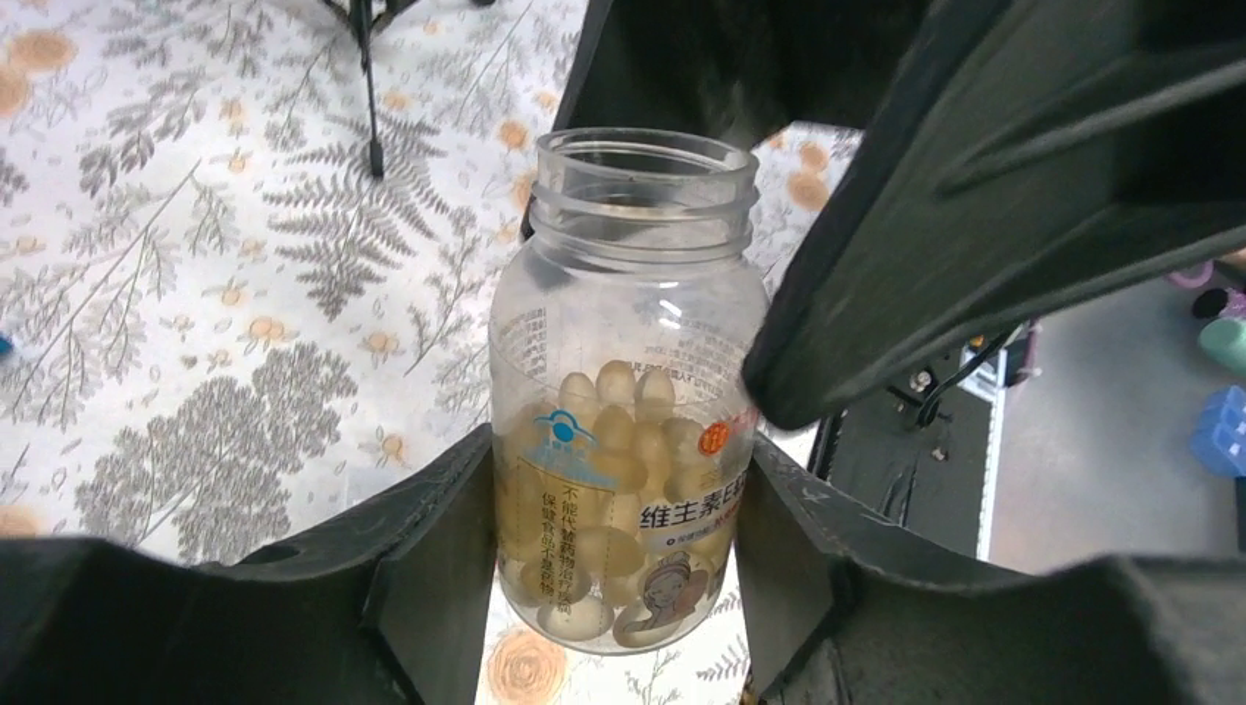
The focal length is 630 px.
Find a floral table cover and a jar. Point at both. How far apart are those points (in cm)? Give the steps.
Floral table cover: at (244, 290), depth ≈ 34.4 cm
Jar: at (629, 300), depth ≈ 9.3 cm
Difference in the image plane ≈ 21.2 cm
Depth difference = 34.4 − 9.3 = 25.1 cm
Straight-line distance = √(difference in the image plane² + depth difference²) = √(21.2² + 25.1²) = 32.9 cm
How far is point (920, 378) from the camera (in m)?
0.454
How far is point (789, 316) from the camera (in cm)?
7.5
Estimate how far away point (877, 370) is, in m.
0.080
